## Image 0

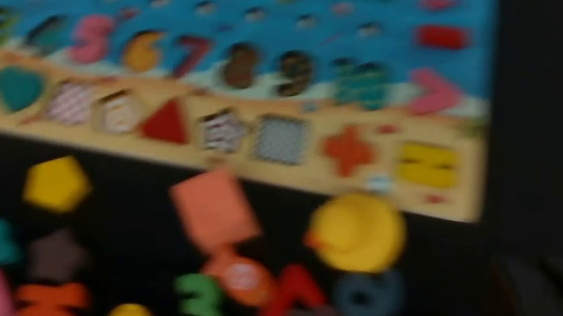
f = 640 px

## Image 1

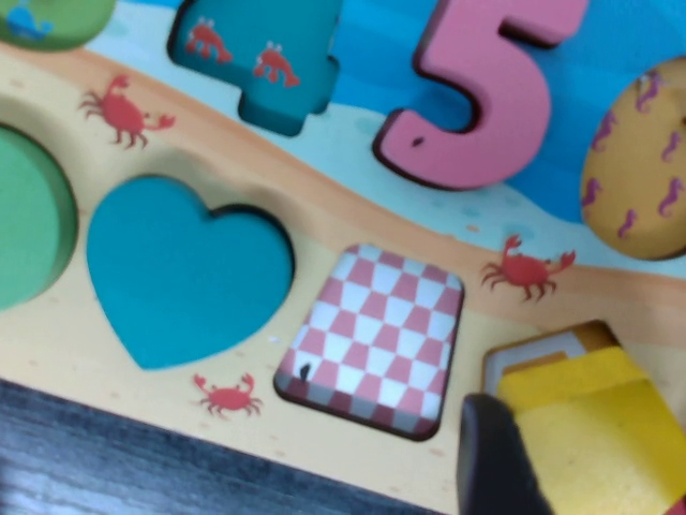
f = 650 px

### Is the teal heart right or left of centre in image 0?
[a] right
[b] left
[b] left

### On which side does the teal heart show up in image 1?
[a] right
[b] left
[b] left

